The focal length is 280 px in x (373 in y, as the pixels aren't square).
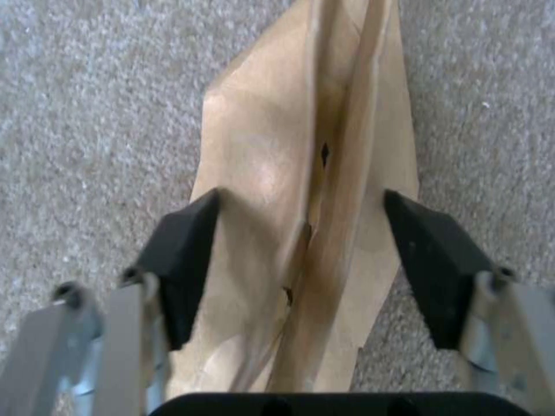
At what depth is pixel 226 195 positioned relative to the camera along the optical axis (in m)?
0.141

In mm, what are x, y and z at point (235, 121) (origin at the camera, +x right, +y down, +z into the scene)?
(-21, -33, 140)

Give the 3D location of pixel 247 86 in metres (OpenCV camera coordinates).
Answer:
(-0.014, -0.045, 0.140)

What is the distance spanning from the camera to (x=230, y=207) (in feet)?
0.458

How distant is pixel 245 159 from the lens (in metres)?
0.138

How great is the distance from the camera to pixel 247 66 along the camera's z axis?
141 mm

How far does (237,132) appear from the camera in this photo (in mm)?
139

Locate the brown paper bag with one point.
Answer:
(289, 191)

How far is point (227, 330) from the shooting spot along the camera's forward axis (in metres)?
0.135

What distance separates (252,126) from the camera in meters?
0.137

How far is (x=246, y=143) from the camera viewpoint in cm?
13.8
